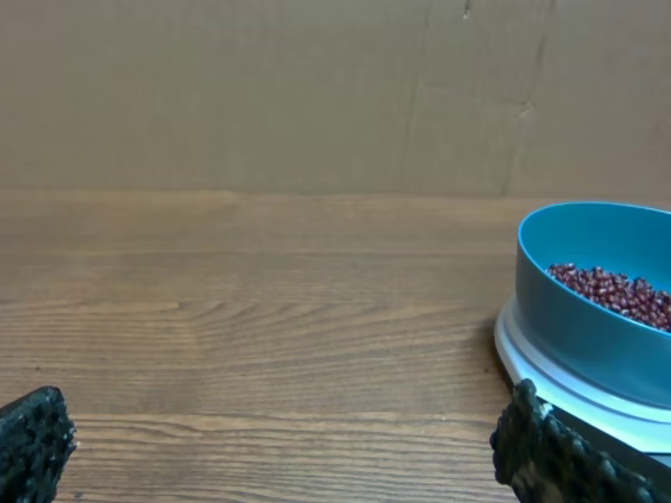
Query: remaining gripper advance to the blue bowl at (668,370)? Use centimeters. Tell me briefly.
Result: About 11.0 centimetres, forward only.
Query: Compared with the jaws, is the blue bowl on the left or the right? Tell me briefly.
Result: Easy: right.
